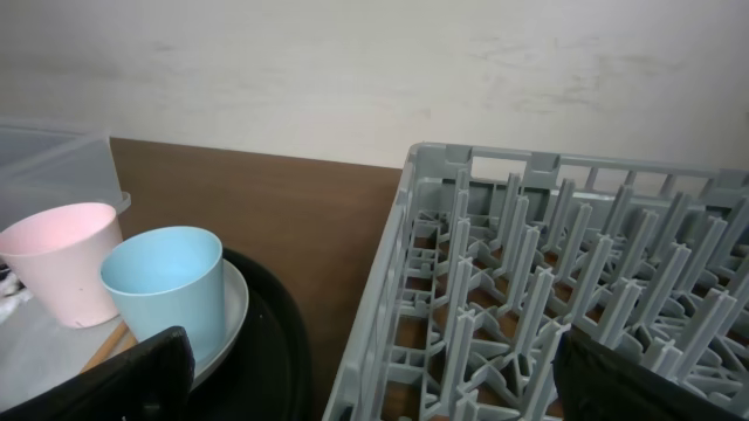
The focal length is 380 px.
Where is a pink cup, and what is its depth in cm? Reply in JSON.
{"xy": [61, 250], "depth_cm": 26.3}
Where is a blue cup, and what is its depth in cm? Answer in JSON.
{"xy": [162, 269], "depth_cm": 28.9}
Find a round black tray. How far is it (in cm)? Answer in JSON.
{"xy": [259, 386], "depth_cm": 27.0}
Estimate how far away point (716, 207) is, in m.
0.391
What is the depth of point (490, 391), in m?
0.263
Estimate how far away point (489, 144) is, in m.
0.584
